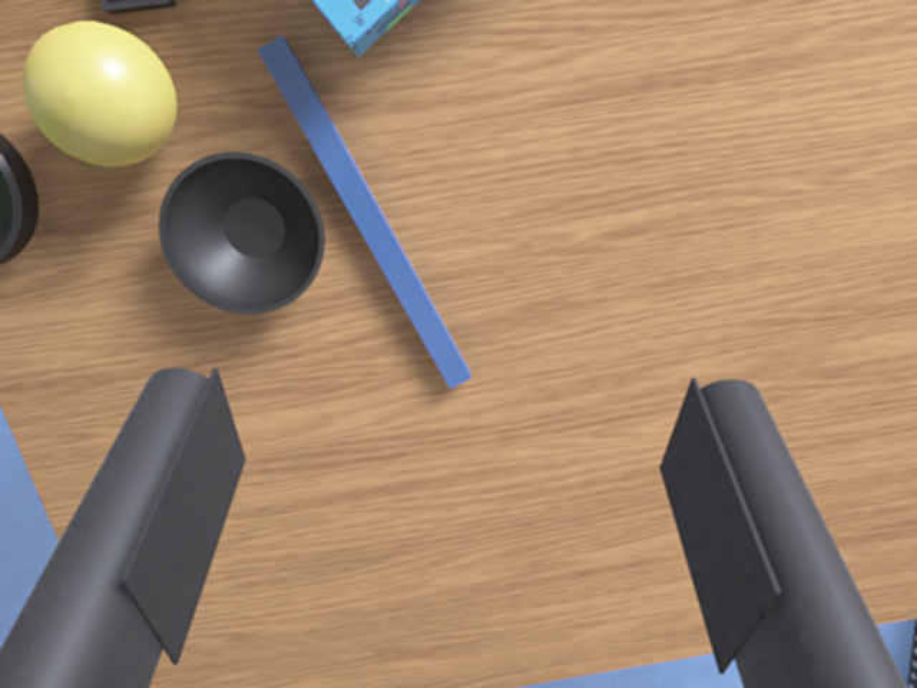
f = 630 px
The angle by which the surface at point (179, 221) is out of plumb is 36 deg.
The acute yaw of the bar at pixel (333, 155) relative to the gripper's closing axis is 62 deg.
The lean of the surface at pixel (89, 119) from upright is 68 deg.
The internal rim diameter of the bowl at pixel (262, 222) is 0.082 metres.
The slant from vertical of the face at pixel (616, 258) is 90 deg.
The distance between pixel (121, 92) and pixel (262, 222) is 0.100 metres.
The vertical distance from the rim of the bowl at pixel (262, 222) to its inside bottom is 0.027 metres.
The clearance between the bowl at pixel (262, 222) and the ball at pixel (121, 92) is 0.015 metres.
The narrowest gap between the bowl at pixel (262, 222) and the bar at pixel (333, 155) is 0.018 metres.
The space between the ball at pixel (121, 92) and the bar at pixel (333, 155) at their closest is 0.046 metres.
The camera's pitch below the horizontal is 70 deg.
